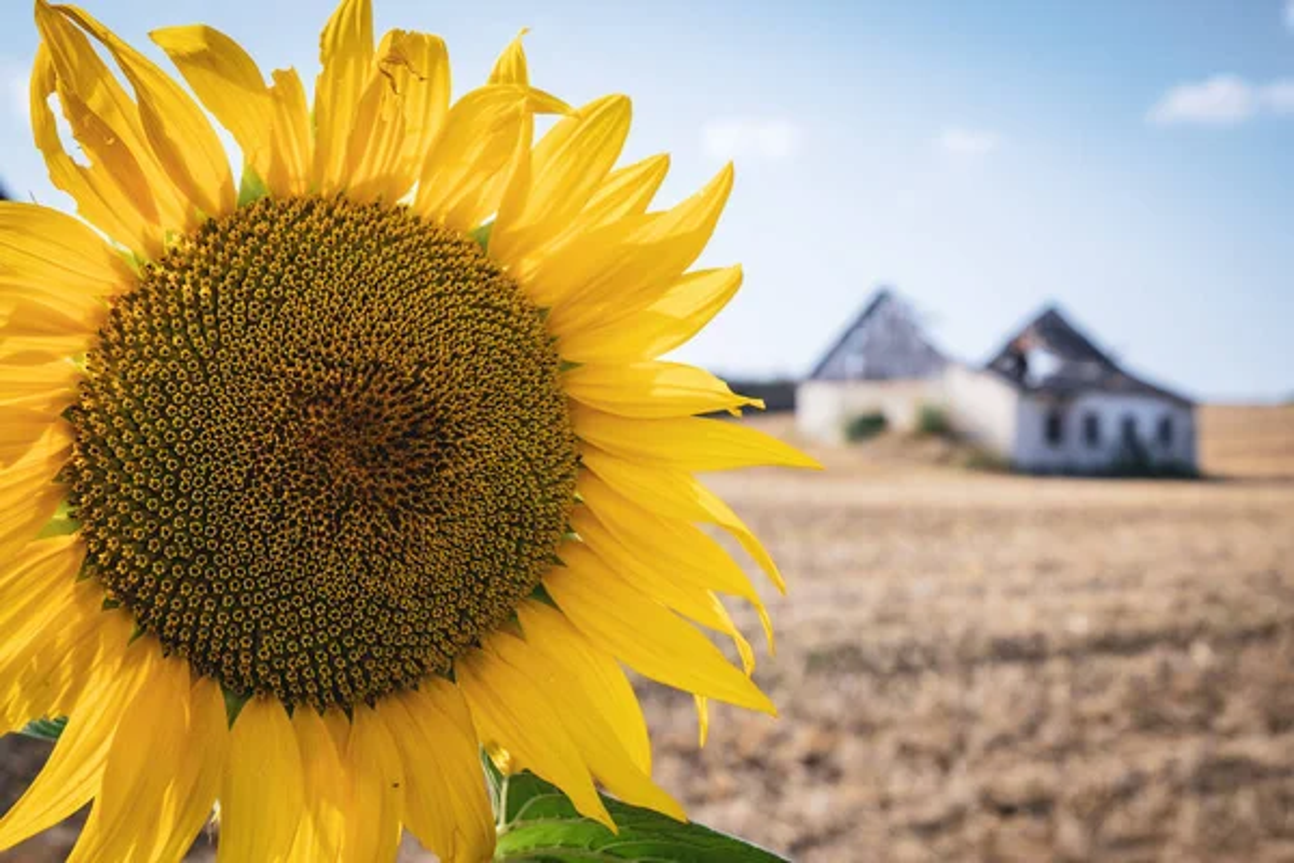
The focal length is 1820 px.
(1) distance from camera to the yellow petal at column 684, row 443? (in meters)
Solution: 0.549
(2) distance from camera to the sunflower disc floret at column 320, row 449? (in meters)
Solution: 0.545
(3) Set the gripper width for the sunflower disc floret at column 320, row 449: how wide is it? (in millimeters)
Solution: 150
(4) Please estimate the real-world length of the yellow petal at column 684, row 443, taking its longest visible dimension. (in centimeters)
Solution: 7.5
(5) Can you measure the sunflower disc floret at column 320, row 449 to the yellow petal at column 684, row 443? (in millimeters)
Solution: 109
